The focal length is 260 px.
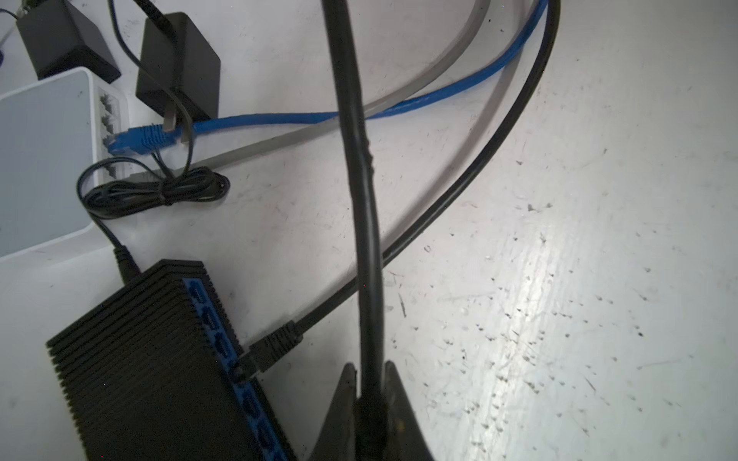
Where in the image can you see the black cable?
(359, 179)

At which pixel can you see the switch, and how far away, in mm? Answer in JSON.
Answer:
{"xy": [139, 367], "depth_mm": 117}

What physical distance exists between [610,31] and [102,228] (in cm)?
31.5

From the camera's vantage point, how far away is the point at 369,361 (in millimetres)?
67

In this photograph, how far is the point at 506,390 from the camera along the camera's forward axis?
0.126 m

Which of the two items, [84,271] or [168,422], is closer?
[168,422]

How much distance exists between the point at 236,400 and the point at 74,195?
13.9 centimetres

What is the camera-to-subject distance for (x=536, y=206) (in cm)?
14.3

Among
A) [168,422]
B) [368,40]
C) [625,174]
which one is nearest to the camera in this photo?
[168,422]

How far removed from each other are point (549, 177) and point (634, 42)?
0.330 feet

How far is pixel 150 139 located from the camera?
0.159 meters

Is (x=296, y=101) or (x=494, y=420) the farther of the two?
(x=296, y=101)

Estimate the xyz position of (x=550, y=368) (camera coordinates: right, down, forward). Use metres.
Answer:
(0.090, 0.066, 0.127)

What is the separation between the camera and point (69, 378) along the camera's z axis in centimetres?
11.8

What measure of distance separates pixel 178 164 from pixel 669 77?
302 mm

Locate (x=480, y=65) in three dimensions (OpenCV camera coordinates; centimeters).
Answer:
(7.1, -9.4, 16.3)

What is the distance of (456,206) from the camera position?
0.146 metres

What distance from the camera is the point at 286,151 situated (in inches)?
6.38

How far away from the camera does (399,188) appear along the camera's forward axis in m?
0.151
